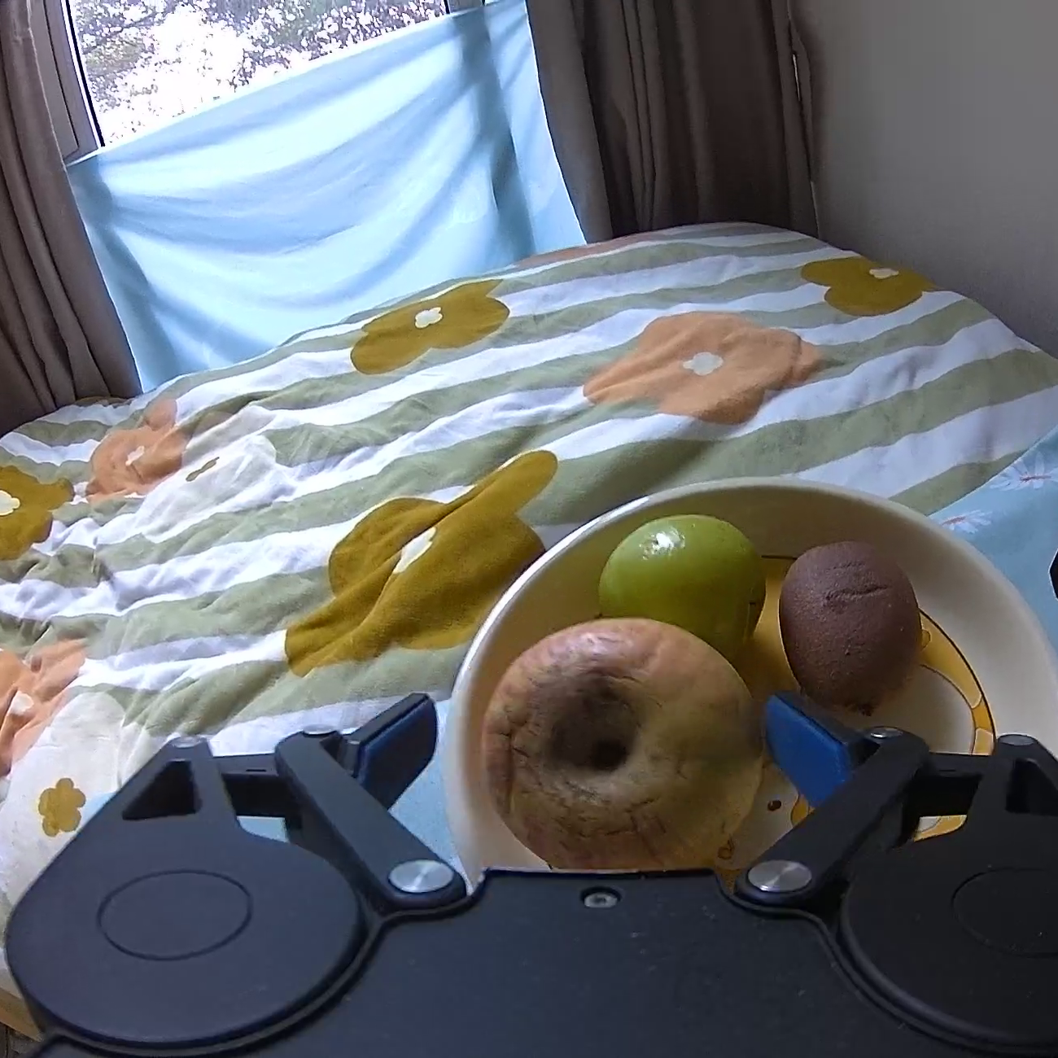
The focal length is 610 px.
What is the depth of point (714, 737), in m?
0.133
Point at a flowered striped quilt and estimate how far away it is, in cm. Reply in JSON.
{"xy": [251, 553], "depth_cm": 61.7}
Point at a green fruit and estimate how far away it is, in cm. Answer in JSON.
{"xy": [689, 570], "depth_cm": 18.8}
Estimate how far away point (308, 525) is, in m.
0.636
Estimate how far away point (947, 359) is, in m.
0.622
